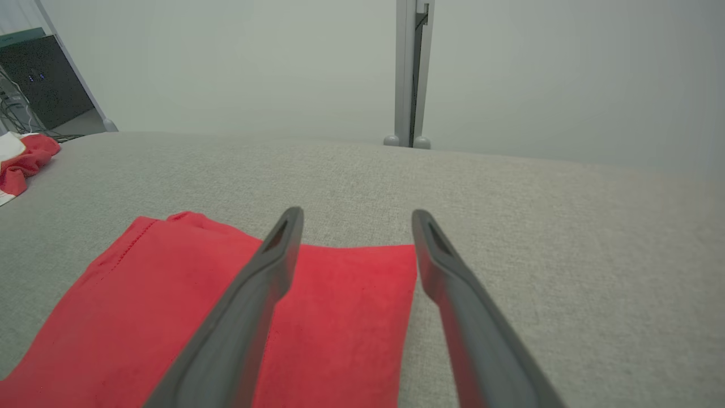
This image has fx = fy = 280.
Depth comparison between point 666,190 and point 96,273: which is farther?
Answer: point 666,190
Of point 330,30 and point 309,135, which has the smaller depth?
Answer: point 330,30
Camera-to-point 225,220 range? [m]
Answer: 0.252 m
